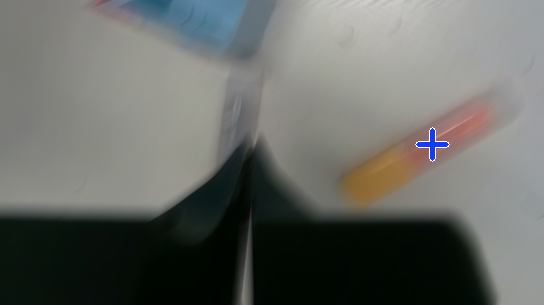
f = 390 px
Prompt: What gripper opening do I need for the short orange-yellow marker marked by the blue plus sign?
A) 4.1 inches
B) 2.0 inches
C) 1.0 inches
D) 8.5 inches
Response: C)

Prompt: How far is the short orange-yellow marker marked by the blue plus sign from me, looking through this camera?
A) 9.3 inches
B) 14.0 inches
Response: A)

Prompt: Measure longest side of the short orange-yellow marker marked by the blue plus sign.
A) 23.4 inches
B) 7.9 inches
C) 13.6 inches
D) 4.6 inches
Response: D)

